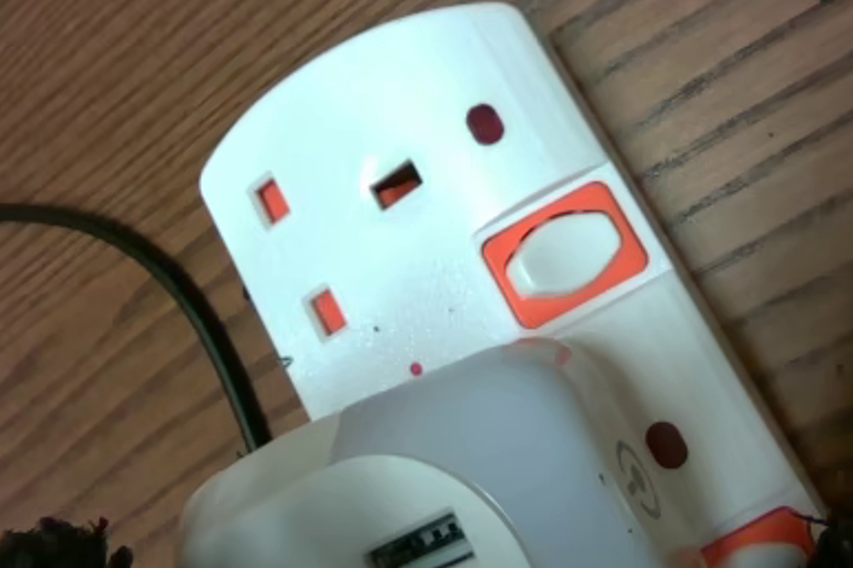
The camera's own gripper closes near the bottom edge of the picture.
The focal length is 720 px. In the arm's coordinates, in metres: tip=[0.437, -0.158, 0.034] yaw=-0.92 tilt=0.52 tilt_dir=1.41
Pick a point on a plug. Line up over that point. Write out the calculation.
Plug: pixel (425, 482)
Spot straight below the gripper: (458, 562)
Gap right in the picture ≈ 0.002 m
Gap up in the picture ≈ 0.016 m
Picture right, in the arm's axes = (cos(yaw), sin(yaw)) = (cos(-0.92), sin(-0.92)) = (0.606, -0.796)
Picture up, in the arm's axes = (-sin(yaw), cos(yaw)) = (0.796, 0.606)
Move = gap right · picture right + gap up · picture up = 0.002 · (0.606, -0.796) + 0.016 · (0.796, 0.606) = (0.014, 0.008) m
New position = tip + move = (0.437, -0.158) + (0.014, 0.008) = (0.451, -0.150) m
Distance to move = √(0.014² + 0.008²) = 0.016 m
Already lined up (within 0.02 m)? 0.016 < 0.02, so yes
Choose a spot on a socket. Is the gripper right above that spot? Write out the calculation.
Socket: pixel (425, 239)
Spot straight below the gripper: (458, 562)
Gap right in the picture ≈ -0.012 m
Gap up in the picture ≈ 0.043 m
Picture right, in the arm's axes = (cos(yaw), sin(yaw)) = (cos(-0.92), sin(-0.92)) = (0.606, -0.796)
Picture up, in the arm's axes = (-sin(yaw), cos(yaw)) = (0.796, 0.606)
Move = gap right · picture right + gap up · picture up = -0.012 · (0.606, -0.796) + 0.043 · (0.796, 0.606) = (0.027, 0.036) m
New position = tip + move = (0.437, -0.158) + (0.027, 0.036) = (0.464, -0.122) m
Distance to move = √(0.027² + 0.036²) = 0.045 m
Lined up (within 0.02 m)? 0.045 ≥ 0.02, so no
